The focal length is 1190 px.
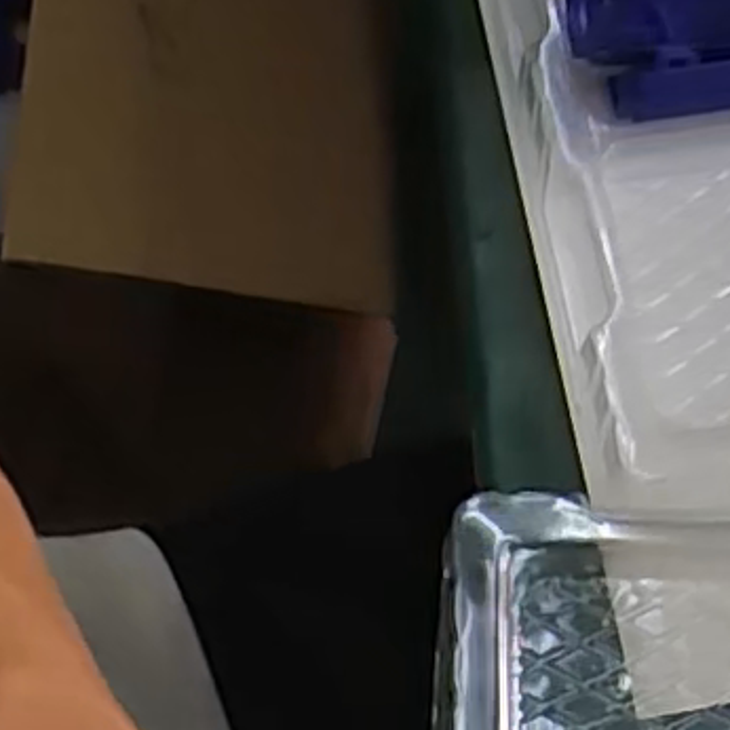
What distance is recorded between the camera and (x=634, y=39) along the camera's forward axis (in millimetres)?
384

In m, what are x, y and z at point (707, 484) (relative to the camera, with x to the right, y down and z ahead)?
(0.096, 0.033, 0.325)

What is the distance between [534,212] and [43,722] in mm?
218

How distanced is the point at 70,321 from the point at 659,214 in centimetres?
31.2

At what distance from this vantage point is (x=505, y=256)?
387mm

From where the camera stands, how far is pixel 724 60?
37.5 cm

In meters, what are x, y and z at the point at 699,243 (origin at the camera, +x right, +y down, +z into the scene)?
(0.106, -0.039, 0.375)

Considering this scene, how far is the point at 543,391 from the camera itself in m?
0.366

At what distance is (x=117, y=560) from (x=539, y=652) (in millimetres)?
227

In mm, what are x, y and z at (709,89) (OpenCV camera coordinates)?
(109, -87, 378)

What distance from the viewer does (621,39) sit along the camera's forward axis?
0.386 metres

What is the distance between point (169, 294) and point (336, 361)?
0.089 m

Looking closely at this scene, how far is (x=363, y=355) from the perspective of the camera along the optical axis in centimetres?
61.4

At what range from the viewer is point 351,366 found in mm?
619

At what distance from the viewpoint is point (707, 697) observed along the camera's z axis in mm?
310

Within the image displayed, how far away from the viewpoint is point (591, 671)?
314 millimetres
